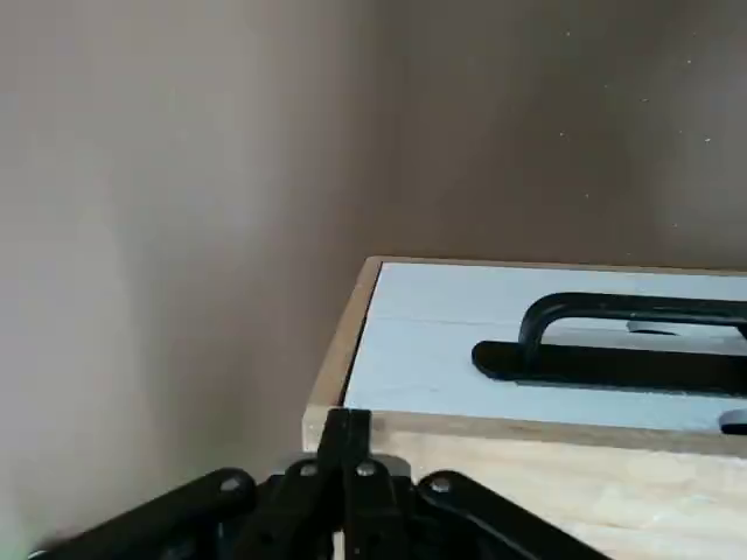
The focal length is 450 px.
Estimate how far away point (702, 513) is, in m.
0.162
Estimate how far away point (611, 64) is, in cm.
29.1
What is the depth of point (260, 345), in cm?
39.5
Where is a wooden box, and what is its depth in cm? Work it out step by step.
Pixel: (636, 473)
Opposite edges: (309, 400), (717, 417)
Apparent size = √((717 - 309)² + (417 - 400)²) = 408 px
Actual size ≈ 15.6 cm
Depth = focal length · actual size / apparent size = 450 · 15.6 / 408 = 17.2 cm
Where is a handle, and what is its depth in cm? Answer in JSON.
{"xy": [551, 308], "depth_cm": 18.4}
